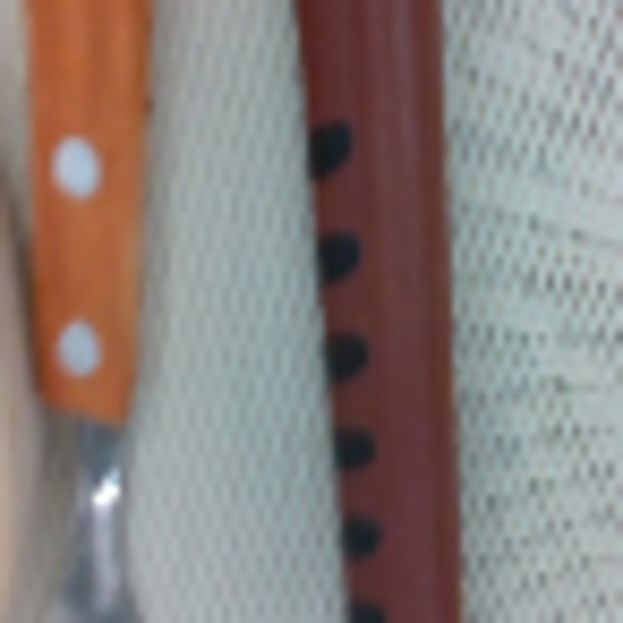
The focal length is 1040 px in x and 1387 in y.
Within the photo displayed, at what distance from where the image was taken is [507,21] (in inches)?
4.56

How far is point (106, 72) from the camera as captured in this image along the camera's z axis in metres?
0.114

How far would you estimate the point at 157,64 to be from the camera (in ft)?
0.392

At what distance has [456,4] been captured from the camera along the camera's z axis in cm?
11.5

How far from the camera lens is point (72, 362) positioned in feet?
0.411

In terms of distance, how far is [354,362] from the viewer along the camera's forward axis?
0.382 feet

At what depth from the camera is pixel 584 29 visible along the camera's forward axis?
116mm

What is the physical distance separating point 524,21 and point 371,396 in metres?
0.036

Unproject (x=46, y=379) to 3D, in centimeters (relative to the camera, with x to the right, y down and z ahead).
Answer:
(-3.2, 0.6, 12.7)

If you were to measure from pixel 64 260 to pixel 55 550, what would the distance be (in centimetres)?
3.7

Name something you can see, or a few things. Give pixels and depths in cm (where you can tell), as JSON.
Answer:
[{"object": "fork", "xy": [81, 234], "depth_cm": 12.0}, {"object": "sausage", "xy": [379, 294]}]

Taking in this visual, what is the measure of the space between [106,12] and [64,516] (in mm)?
55

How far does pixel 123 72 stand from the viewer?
0.114 m

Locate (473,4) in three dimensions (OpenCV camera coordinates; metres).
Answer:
(0.018, -0.026, 0.115)

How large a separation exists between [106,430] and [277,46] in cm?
4.3
